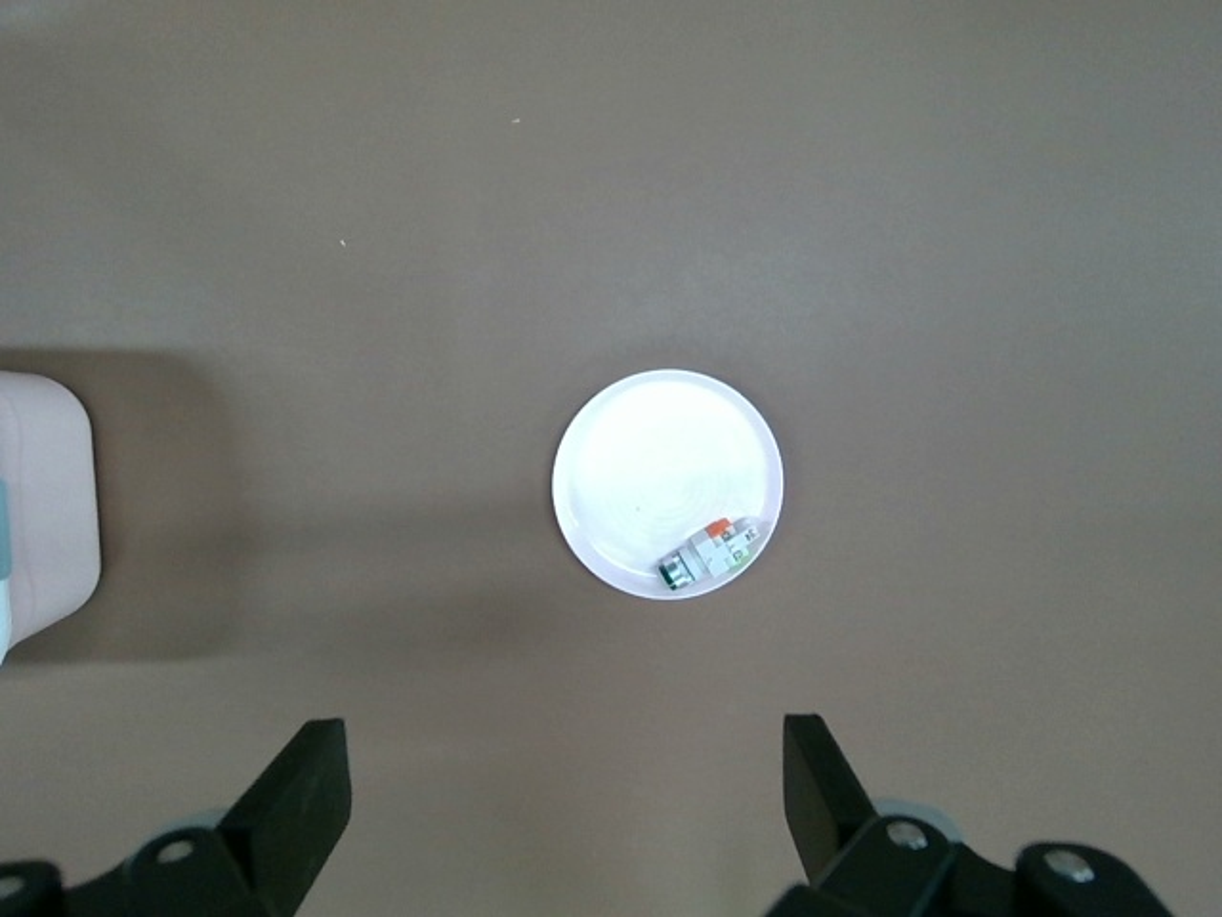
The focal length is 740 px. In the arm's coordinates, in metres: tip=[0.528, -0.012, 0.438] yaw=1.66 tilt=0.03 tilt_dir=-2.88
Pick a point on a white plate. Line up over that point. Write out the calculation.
White plate: at (669, 453)
Going straight down, the gripper lands at: (599, 487)
Error right in the image ≈ 0.058 m
Error up in the image ≈ 0.026 m
Image right, in the arm's axes = (cos(yaw), sin(yaw)) = (cos(1.66), sin(1.66)) = (-0.089, 0.996)
Image up, in the arm's axes = (-sin(yaw), cos(yaw)) = (-0.996, -0.089)
Move = error right * image right + error up * image up = 0.058 * (-0.089, 0.996) + 0.026 * (-0.996, -0.089) = (-0.031, 0.055) m
Goal = tip + move = (0.528, -0.012) + (-0.031, 0.055) = (0.497, 0.043) m
Distance to move = sqrt((-0.031)^2 + 0.055^2) = 0.063 m
Already lined up (within 0.02 m)? 0.063 >= 0.02, so no
